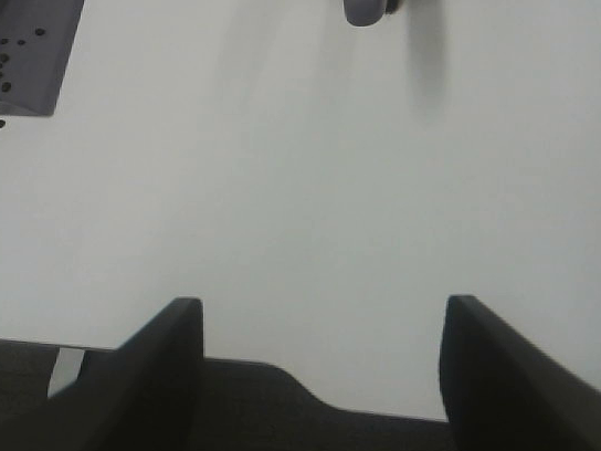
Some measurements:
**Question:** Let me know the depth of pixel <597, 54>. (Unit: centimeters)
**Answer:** 44.3 cm

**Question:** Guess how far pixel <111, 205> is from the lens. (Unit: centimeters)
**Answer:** 49.3 cm

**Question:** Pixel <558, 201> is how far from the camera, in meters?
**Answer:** 0.403 m

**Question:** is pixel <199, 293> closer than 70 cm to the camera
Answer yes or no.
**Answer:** yes

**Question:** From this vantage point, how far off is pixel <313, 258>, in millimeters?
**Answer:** 430 mm

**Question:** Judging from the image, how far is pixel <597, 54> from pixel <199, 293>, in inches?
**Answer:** 14.8 in

